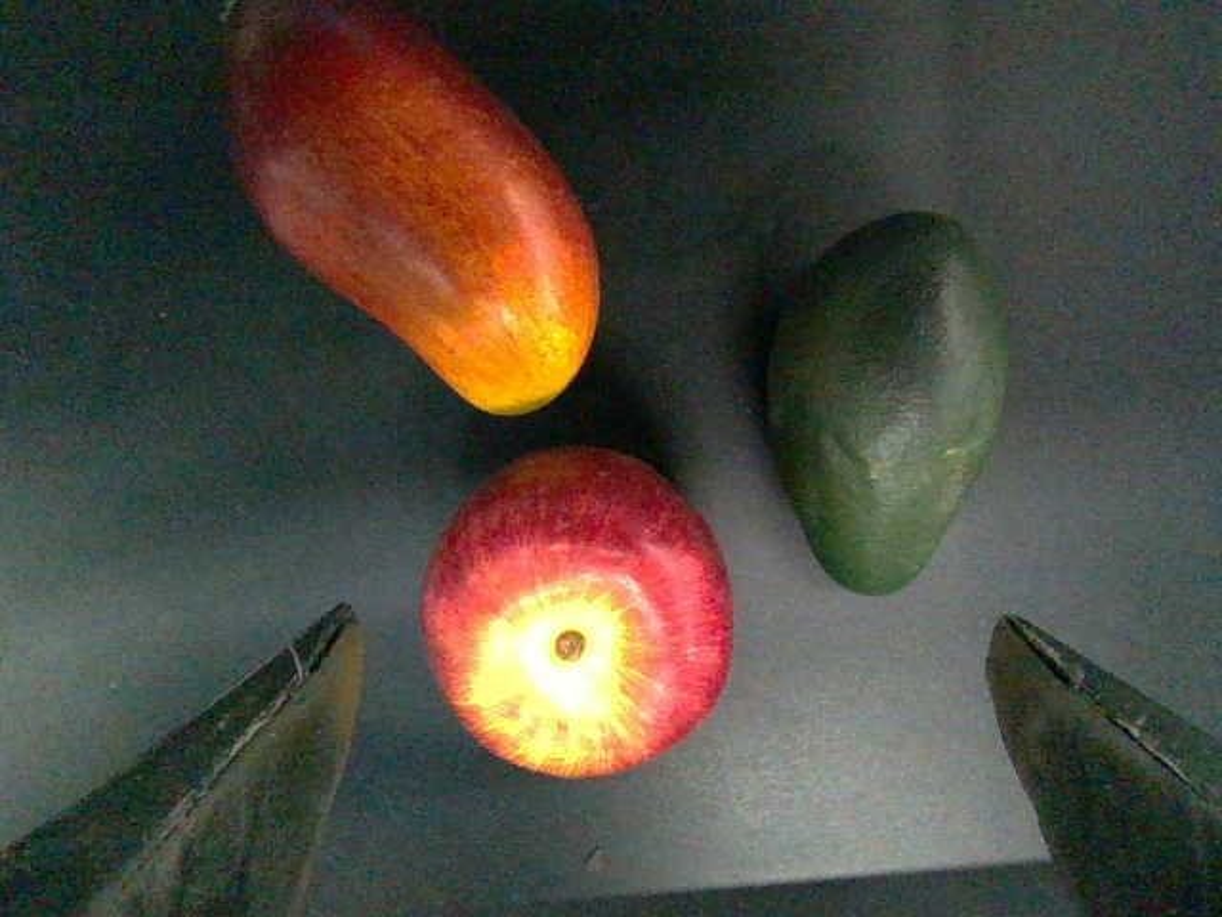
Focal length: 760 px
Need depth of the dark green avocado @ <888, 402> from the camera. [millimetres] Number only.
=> 171
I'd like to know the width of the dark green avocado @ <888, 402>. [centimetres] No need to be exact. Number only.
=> 5
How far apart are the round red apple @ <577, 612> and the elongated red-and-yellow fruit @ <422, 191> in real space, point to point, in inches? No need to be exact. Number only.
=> 4
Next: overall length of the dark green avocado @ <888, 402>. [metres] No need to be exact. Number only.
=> 0.09
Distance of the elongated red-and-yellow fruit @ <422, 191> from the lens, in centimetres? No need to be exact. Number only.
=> 17
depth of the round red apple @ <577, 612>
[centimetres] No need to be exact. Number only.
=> 16
